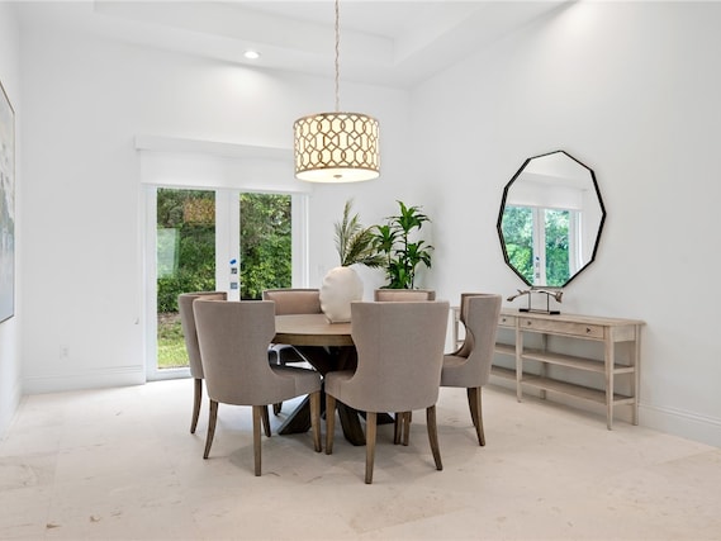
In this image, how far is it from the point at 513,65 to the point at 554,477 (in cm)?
335

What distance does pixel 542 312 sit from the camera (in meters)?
4.04

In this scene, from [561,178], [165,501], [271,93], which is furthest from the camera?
[271,93]

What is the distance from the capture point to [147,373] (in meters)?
4.76

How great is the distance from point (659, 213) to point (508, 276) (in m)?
1.39

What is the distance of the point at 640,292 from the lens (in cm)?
353

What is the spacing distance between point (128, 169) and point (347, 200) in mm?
2144

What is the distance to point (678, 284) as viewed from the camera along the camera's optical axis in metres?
3.31

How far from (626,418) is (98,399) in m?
3.78

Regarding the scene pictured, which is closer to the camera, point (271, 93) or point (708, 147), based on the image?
point (708, 147)

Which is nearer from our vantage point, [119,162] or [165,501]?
[165,501]

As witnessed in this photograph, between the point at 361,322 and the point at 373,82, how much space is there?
3.90m

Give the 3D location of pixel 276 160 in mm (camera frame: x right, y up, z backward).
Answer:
(-814, 1071, -5191)

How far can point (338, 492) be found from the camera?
2.37 metres

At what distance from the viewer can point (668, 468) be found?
2743 mm

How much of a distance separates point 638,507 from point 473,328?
1.11m

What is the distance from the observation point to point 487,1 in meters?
4.06

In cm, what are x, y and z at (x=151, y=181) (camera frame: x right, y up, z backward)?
(-184, 78, -467)

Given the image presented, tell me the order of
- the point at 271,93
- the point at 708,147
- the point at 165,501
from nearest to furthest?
the point at 165,501
the point at 708,147
the point at 271,93

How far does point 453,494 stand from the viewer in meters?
2.36

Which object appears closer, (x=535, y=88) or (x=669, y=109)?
(x=669, y=109)

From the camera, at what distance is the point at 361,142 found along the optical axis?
3.11 meters

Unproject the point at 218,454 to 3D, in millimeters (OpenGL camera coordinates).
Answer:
(-760, -982, -2848)
